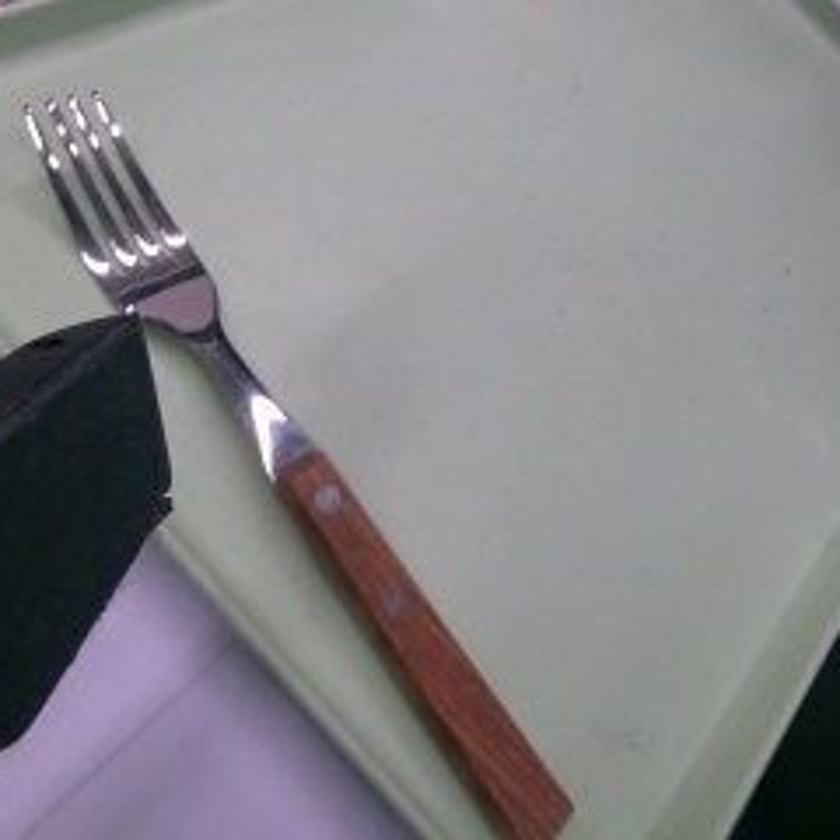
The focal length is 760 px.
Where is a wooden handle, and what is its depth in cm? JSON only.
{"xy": [523, 796], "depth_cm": 16.2}
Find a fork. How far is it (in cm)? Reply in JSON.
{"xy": [138, 253], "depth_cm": 18.7}
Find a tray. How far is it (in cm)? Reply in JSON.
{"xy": [579, 225], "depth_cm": 24.8}
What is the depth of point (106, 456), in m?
0.081
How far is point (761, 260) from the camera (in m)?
0.274
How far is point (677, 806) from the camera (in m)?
0.180
